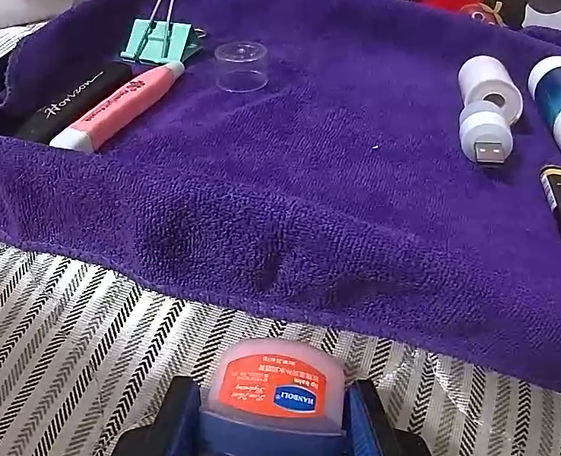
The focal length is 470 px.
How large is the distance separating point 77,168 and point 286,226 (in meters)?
0.070

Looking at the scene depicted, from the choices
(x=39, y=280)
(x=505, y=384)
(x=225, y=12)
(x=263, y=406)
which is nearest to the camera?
(x=263, y=406)

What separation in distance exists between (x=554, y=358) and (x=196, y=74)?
215mm

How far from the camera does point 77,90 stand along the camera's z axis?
214 millimetres

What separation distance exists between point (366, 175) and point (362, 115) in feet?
0.148

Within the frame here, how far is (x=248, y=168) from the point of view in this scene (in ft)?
0.606

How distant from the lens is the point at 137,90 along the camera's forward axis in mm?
209

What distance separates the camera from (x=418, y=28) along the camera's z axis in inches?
10.01

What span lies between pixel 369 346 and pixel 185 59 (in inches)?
7.79

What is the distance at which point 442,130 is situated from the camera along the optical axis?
210 millimetres

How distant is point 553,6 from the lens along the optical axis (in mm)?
234

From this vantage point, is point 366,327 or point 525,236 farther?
point 525,236

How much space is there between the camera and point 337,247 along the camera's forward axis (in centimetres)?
11.7

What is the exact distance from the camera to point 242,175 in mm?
181

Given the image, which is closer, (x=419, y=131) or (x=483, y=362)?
(x=483, y=362)

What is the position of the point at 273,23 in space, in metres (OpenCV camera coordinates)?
(-0.004, -0.129, 0.277)

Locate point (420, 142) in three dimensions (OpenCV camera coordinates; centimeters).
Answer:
(6.2, -3.9, 20.1)

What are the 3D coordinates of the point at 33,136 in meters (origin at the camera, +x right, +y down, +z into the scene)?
(-0.110, -0.043, 0.187)

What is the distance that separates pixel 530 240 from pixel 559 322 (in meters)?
0.067

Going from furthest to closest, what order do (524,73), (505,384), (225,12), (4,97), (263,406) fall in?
(225,12), (524,73), (4,97), (505,384), (263,406)

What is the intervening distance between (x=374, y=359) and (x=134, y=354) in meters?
0.071

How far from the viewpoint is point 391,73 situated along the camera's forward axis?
0.248 m

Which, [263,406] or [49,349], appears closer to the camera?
[263,406]
